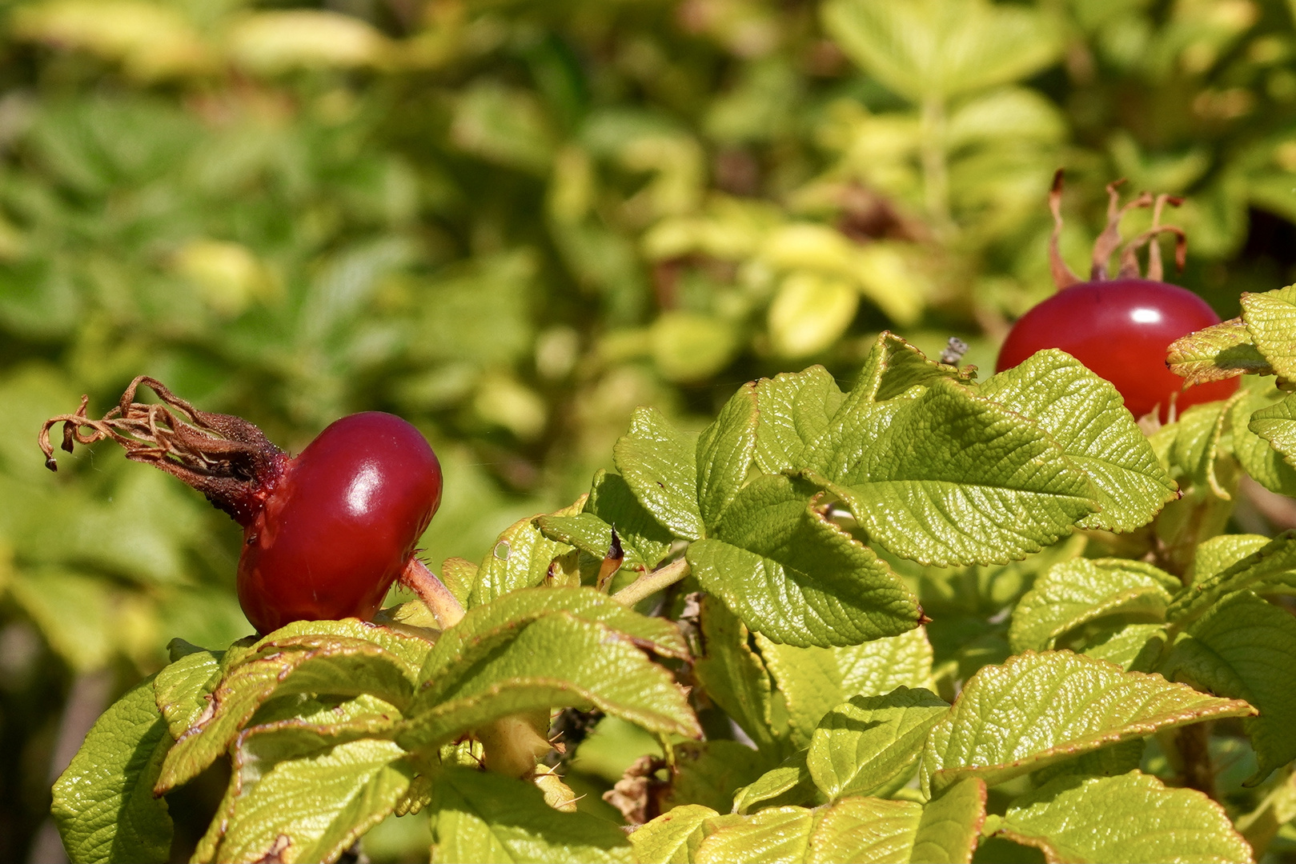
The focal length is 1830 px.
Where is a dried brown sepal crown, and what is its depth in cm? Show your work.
Location: (180, 446)
Edge pixels: (50, 418), (278, 474)
Apparent size = sqrt((278 - 50)^2 + (474 - 418)^2) = 235 px
Physical size ≈ 2.5 cm
Depth = focal length * physical size / apparent size = 1830 * 2.5 / 235 = 19.5 cm
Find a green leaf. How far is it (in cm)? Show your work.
Location: (1054, 717)
Edge pixels: (927, 740), (1253, 709)
Apparent size = sqrt((1253 - 927)^2 + (740 - 709)^2) = 327 px
Physical size ≈ 3.2 cm
Depth = focal length * physical size / apparent size = 1830 * 3.2 / 327 = 17.9 cm
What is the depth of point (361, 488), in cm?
19.0
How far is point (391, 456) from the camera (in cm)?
19.2
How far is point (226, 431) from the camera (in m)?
0.20
